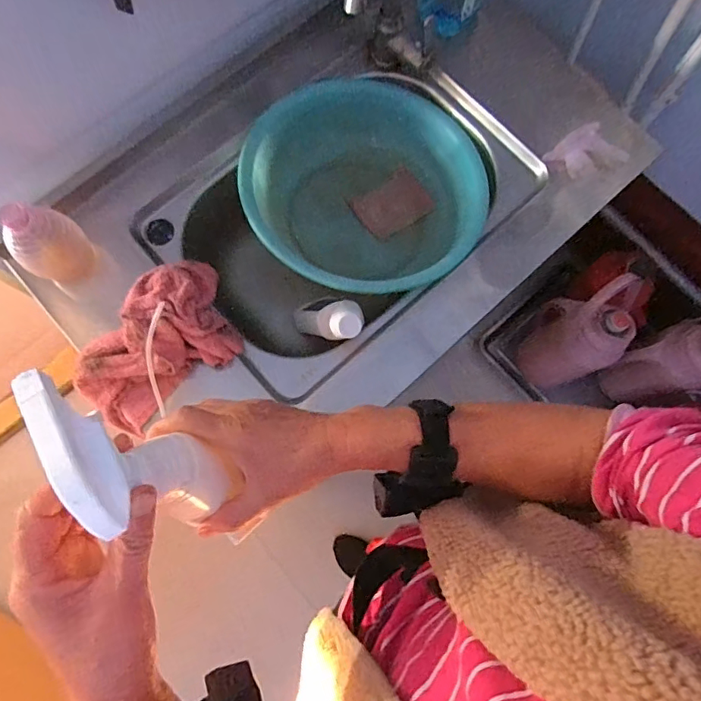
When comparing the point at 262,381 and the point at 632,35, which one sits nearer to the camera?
the point at 262,381

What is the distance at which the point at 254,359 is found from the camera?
653 millimetres

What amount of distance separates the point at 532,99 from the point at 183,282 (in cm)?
60.5

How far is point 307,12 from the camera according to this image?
2.344 ft

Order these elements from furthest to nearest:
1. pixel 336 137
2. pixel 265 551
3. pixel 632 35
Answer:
pixel 265 551 → pixel 632 35 → pixel 336 137

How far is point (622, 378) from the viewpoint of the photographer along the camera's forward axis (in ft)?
3.867

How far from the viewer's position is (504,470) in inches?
14.40

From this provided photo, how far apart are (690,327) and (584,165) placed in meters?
0.635

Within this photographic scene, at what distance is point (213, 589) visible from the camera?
1.217 meters

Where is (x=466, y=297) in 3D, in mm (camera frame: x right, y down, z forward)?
(156, -71, 671)

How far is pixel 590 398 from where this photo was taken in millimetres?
1275

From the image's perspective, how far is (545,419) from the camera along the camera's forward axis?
0.368 metres

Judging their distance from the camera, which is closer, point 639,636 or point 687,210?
point 639,636

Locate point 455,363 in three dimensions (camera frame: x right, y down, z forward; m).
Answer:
(0.296, 0.035, 1.402)

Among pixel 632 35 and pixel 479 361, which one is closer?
pixel 632 35

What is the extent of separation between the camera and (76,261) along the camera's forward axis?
64.0 cm

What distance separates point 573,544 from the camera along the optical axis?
11.57 inches

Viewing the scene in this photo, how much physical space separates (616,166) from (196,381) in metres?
0.661

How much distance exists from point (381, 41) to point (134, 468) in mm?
712

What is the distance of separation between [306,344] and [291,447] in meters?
0.470

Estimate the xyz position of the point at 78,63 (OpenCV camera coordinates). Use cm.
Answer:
(-34.0, -35.9, 62.0)

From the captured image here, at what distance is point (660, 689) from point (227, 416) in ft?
0.929

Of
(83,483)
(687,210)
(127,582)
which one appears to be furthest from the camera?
(687,210)
